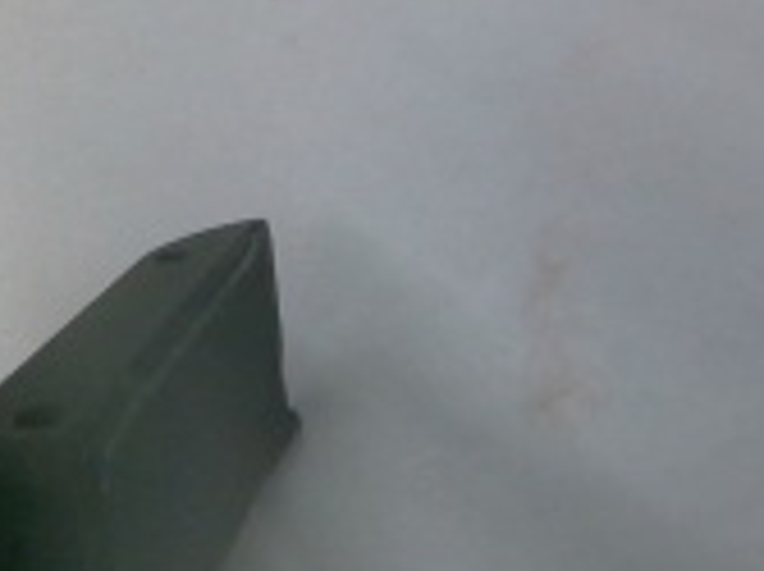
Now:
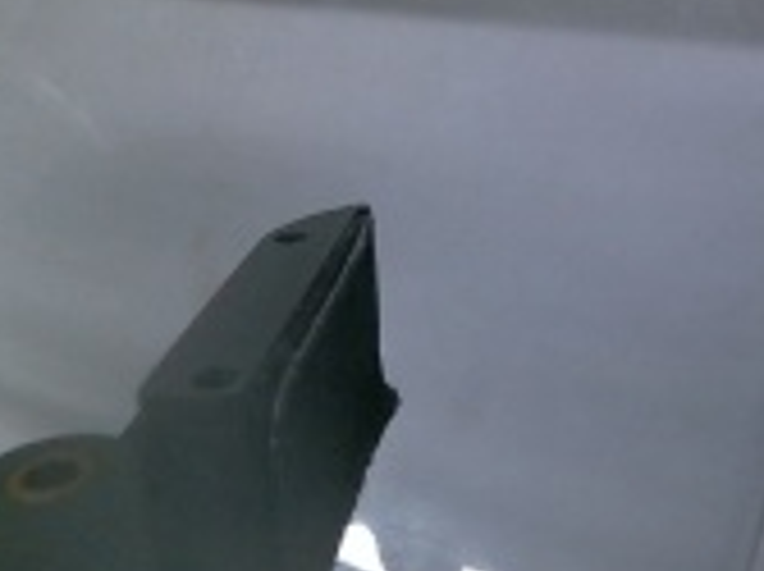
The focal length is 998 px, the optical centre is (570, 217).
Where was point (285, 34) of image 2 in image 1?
out of view
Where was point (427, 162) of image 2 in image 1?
out of view
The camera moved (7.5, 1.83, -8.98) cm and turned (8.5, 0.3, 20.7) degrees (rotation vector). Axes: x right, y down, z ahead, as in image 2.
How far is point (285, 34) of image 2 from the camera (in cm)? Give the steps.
Same point in image 1: out of view, so can't triangulate
Depth ≈ 22.5 cm
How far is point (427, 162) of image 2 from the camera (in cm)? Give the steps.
Same point in image 1: out of view, so can't triangulate
Depth ≈ 19.5 cm
